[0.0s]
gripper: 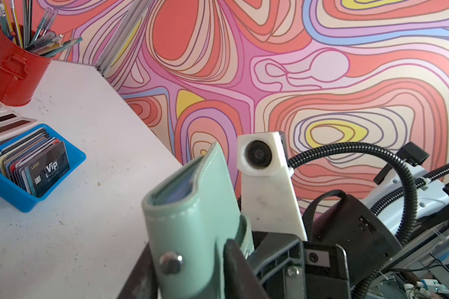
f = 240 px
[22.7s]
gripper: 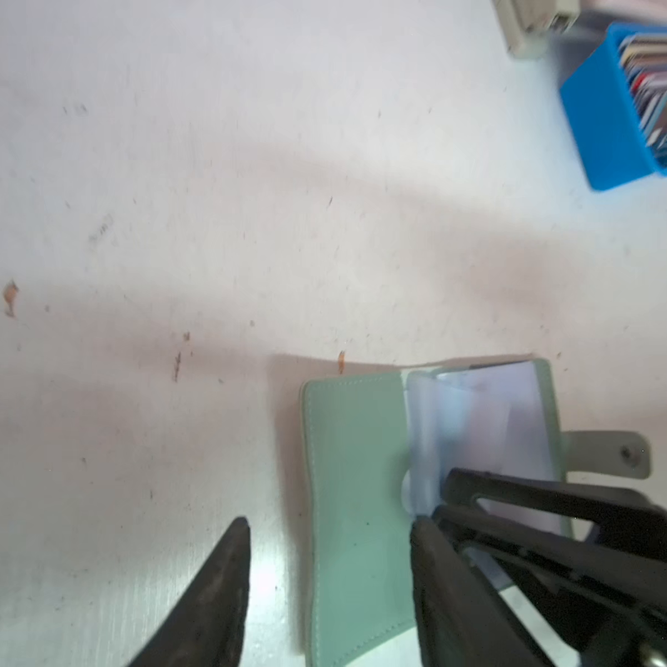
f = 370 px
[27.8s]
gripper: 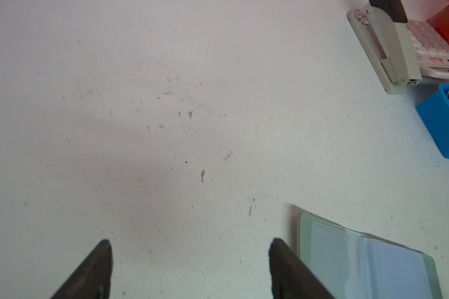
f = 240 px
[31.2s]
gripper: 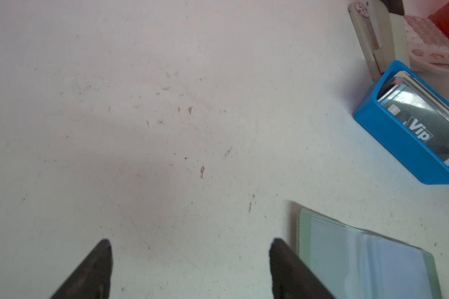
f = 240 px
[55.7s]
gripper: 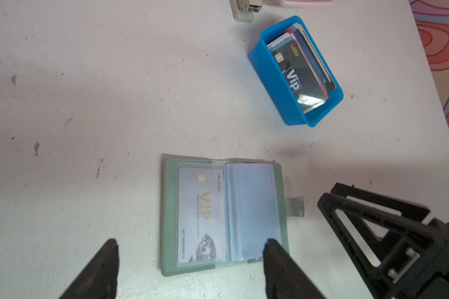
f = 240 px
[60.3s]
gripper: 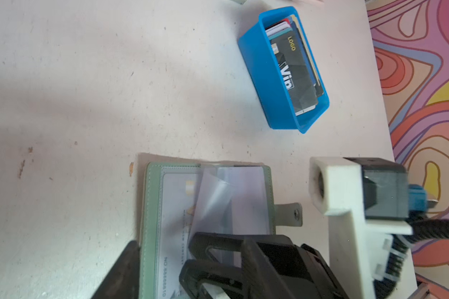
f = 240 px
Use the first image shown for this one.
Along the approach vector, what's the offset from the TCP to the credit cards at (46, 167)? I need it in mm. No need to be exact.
about 239 mm
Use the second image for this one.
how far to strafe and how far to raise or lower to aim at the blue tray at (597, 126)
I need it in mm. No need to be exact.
177 mm right, then 89 mm up
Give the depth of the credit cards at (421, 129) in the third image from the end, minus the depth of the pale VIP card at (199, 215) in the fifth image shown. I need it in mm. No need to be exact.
45 mm
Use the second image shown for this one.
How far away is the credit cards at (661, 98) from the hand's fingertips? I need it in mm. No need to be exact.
about 305 mm
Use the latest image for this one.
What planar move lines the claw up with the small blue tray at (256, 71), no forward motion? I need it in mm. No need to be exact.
79 mm right, then 9 mm up
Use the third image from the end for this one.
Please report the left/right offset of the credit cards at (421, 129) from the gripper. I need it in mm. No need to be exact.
287 mm right
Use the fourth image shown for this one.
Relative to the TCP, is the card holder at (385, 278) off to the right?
yes
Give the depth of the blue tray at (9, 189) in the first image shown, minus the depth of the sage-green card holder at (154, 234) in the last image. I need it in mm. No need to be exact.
145 mm
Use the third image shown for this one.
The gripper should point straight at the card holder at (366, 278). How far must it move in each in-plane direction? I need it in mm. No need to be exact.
168 mm right, then 142 mm down
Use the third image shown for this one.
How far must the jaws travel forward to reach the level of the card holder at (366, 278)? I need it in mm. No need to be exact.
about 76 mm
